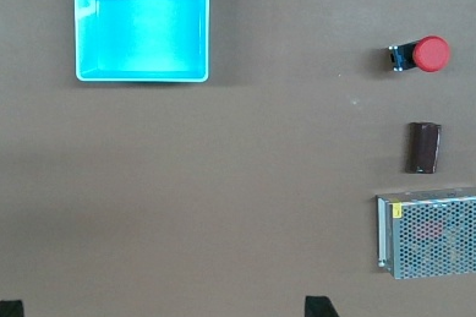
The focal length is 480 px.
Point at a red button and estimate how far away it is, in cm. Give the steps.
Location: (431, 52)
Edges: (412, 53), (449, 53)
Span in pixels = 449 - 412 = 37 px
Physical span ~ 4.0 cm
Depth = focal length * physical span / span in pixels = 480 * 4.0 / 37 = 51.9 cm
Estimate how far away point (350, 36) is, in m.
0.580
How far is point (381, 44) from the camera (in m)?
0.581
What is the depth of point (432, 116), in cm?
59.5
